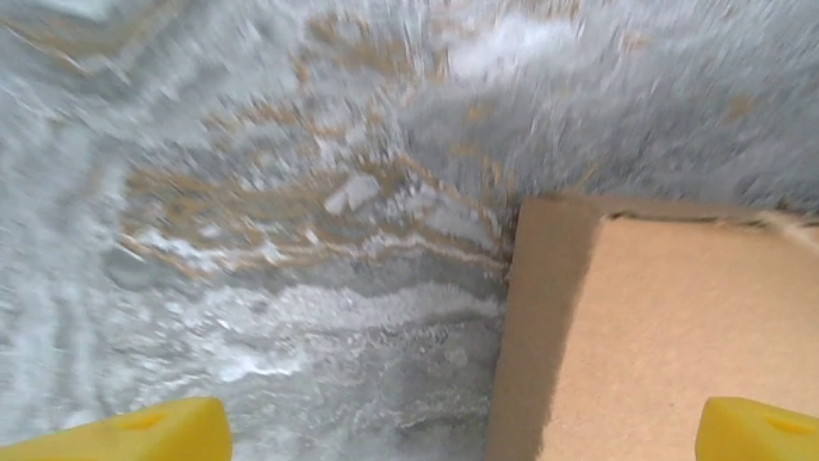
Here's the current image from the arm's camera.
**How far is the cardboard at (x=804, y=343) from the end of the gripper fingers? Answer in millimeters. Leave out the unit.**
136

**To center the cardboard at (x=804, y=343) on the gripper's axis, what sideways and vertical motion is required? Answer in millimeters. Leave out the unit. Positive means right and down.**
[109, 38]

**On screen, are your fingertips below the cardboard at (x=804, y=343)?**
yes

